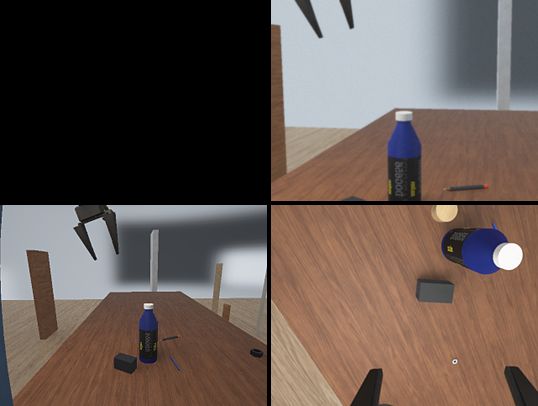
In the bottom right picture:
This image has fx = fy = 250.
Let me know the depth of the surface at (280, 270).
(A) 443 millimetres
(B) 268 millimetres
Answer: (A)
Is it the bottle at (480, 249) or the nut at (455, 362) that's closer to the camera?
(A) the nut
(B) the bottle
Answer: (B)
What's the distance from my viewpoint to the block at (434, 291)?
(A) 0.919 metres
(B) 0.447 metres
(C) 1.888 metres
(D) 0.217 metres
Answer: (B)
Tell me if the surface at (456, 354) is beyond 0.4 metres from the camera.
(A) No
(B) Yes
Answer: (B)
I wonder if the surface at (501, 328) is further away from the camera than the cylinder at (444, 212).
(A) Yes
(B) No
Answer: (A)
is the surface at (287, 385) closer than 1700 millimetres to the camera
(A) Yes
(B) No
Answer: (A)
